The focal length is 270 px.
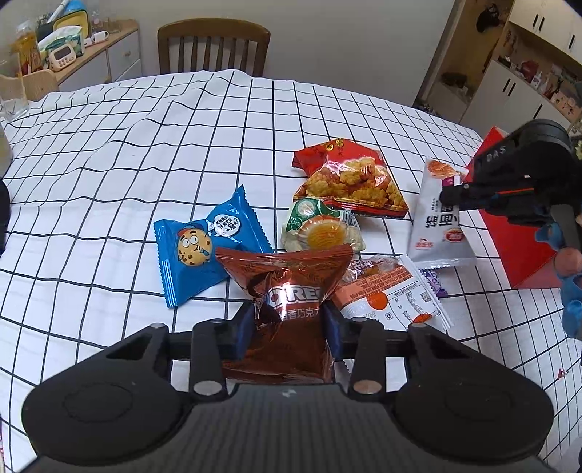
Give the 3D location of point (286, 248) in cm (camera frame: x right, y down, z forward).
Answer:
(-0.1, 0.5, 22.7)

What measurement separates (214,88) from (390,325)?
413 mm

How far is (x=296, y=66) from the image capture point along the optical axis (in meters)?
0.976

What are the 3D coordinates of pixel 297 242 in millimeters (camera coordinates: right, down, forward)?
(7, 0, 216)

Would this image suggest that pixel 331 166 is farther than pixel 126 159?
No

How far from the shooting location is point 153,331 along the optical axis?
8.6 centimetres

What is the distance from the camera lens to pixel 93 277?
0.182 metres

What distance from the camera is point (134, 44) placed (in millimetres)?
698

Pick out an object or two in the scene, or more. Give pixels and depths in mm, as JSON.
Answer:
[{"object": "desk", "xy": [109, 153], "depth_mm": 266}, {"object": "brown Oreo bag", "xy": [291, 302], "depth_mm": 131}]

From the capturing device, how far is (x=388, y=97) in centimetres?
112.4

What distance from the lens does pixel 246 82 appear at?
1.378 feet

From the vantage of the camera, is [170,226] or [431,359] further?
[170,226]

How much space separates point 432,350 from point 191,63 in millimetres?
1190

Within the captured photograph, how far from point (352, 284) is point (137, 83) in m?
0.497

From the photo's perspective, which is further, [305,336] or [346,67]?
[346,67]

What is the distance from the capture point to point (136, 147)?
279 mm

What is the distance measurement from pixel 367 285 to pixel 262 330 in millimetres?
92

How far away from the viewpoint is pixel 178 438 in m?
0.041
